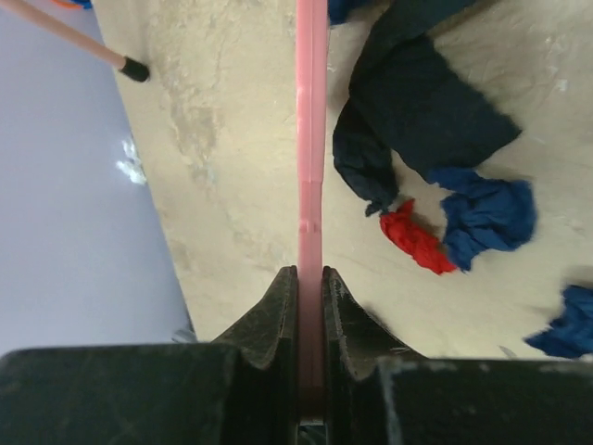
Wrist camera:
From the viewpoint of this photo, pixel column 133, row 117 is 48.2 cm away.
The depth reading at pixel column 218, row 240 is 44.1 cm.
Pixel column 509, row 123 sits 18.7 cm from the camera.
